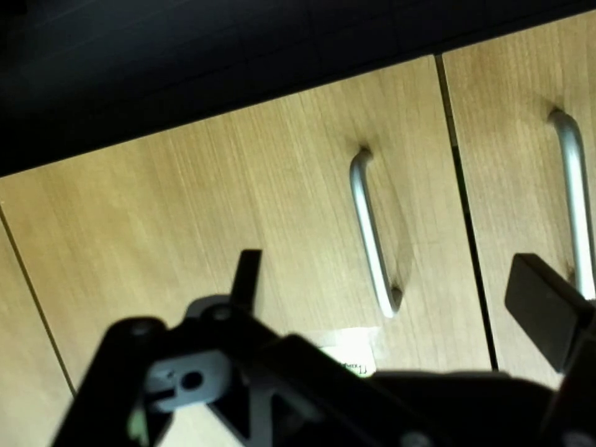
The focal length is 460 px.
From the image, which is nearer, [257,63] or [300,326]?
[300,326]

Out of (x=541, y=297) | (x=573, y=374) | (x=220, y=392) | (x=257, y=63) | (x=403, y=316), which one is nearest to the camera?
(x=573, y=374)

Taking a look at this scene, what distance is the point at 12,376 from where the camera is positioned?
47.1 centimetres

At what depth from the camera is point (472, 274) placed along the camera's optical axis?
0.29m

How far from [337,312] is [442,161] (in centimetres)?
12.8

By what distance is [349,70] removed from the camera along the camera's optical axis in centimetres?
60.1

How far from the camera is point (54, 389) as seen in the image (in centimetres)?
45.9

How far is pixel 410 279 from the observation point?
11.88 inches

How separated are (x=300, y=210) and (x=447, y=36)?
0.37 m

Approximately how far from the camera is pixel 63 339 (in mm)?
434

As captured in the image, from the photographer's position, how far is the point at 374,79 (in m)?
0.28

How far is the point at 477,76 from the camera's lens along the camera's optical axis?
0.26m

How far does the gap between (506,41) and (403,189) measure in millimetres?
101

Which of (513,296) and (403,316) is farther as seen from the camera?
(403,316)

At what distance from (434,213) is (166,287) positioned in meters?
0.22

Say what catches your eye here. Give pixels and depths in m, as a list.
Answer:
- white label [354, 356]: 0.332 m
- silver bar handle [371, 230]: 0.269 m

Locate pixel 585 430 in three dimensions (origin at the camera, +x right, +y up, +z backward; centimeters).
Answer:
(4.5, -3.3, -7.1)

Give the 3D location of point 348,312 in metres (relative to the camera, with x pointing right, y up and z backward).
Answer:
(0.036, -0.063, -0.323)
